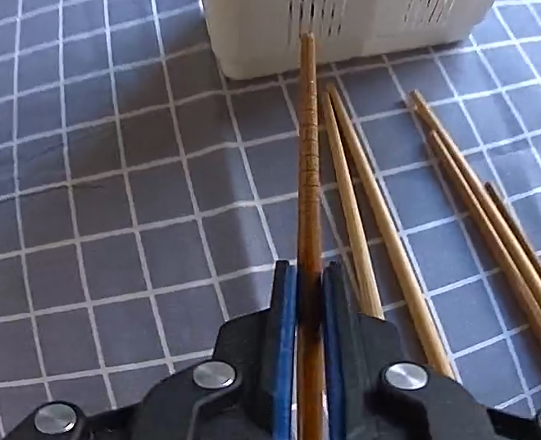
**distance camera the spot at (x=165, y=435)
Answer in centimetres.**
6.9cm

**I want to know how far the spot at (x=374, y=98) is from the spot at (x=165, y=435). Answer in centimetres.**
18.9cm

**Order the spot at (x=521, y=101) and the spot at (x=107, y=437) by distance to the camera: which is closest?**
the spot at (x=107, y=437)

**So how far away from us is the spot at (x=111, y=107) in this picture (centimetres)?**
22.2cm

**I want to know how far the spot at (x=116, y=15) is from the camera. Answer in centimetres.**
24.1cm

